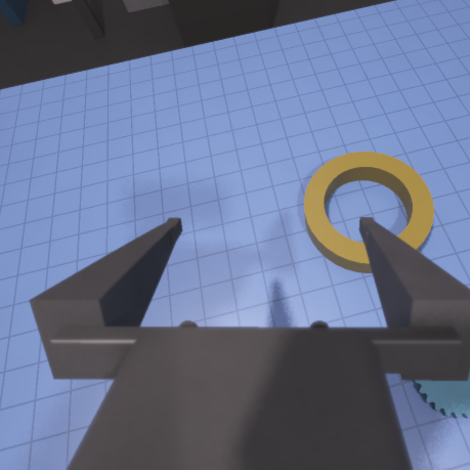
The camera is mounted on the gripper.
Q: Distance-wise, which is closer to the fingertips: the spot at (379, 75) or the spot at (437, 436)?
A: The spot at (437, 436)
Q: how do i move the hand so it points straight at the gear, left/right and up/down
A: Right by 13.0 centimeters, down by 14.9 centimeters
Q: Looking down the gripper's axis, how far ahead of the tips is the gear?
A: 3.8 centimeters
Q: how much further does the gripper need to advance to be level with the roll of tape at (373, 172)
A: 17.8 centimeters
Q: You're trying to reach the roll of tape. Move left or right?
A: Right
